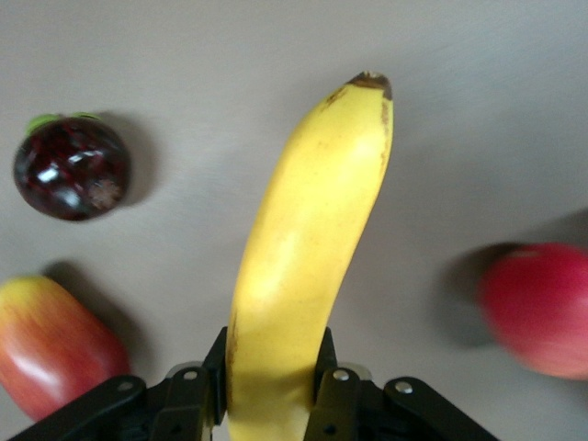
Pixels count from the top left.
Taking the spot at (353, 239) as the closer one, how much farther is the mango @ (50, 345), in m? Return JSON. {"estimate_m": 0.100}
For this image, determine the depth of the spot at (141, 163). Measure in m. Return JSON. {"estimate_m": 0.237}
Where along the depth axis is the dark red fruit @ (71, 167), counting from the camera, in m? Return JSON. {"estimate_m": 0.189}
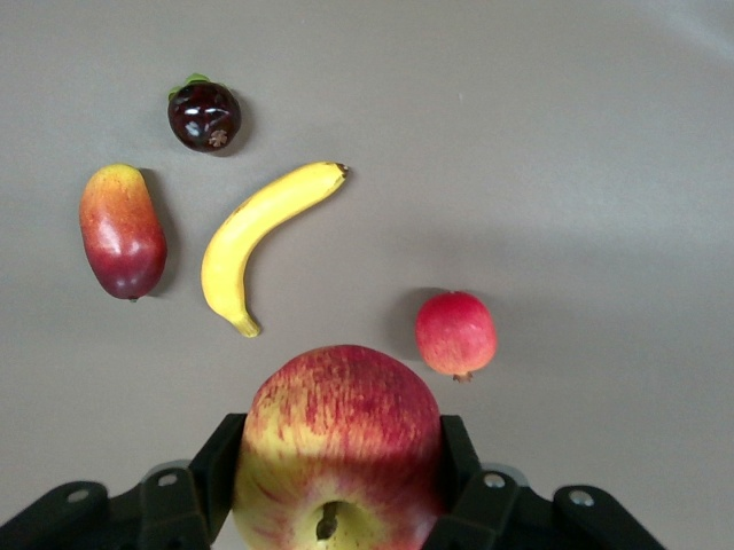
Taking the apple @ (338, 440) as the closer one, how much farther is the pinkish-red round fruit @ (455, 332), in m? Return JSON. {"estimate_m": 0.264}
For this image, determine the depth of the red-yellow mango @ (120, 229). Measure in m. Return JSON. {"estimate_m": 0.382}
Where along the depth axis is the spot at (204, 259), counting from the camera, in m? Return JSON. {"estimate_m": 0.409}
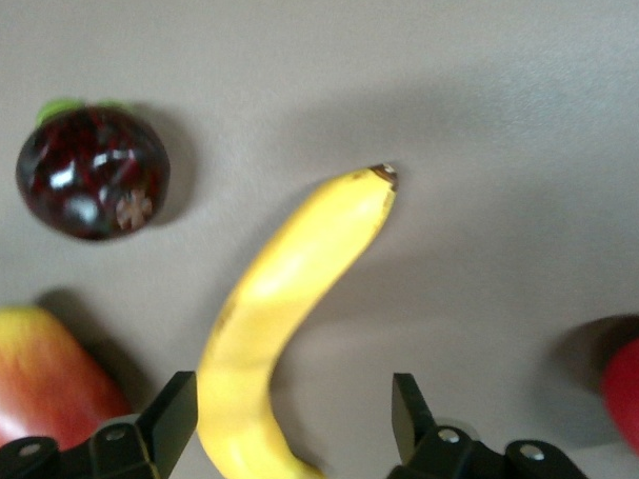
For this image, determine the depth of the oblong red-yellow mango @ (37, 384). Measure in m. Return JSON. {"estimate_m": 0.186}
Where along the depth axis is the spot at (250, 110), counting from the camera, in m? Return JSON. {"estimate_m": 0.204}
